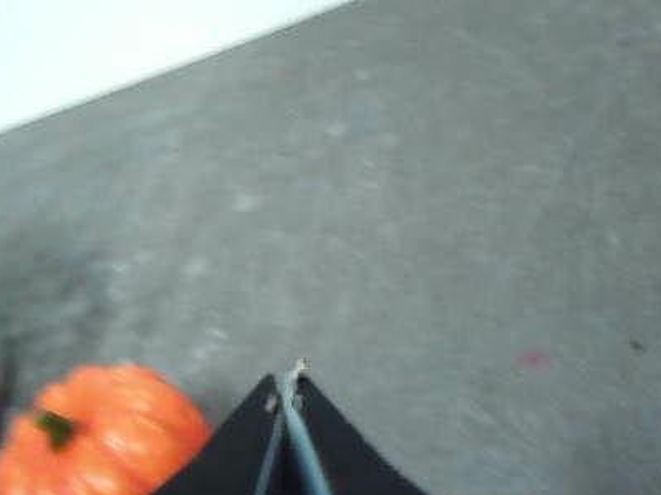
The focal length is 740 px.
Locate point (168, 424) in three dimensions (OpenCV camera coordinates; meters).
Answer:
(-0.060, 0.065, 0.272)

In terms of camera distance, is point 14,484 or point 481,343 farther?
point 481,343

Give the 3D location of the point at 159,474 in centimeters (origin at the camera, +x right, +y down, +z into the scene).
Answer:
(-6.0, 8.0, 26.0)

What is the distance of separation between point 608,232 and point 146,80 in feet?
1.897

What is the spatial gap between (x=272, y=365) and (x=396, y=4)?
440mm

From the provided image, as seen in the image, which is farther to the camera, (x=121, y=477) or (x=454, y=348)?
(x=454, y=348)

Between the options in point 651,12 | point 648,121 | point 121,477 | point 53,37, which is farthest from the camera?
point 53,37

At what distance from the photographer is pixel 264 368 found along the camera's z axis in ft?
1.138

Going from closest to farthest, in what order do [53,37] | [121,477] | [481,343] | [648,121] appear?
[121,477] → [481,343] → [648,121] → [53,37]

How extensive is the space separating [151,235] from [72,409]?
0.225m

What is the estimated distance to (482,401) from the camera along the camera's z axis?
28.6 centimetres

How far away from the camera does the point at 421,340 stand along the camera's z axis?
32.3cm

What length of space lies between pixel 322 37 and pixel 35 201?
0.293m

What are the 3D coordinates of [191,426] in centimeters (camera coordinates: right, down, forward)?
(-5.3, 6.8, 28.0)

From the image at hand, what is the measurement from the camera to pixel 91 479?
256 millimetres

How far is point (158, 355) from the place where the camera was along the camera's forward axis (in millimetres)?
386

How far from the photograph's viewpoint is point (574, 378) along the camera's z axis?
281 millimetres

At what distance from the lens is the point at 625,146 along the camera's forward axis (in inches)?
15.01

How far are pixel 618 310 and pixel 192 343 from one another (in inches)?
7.99

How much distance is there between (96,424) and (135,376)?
0.080 feet

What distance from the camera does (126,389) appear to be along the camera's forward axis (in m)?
0.281

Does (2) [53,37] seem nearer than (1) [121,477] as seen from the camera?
No

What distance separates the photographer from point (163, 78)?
0.772 meters
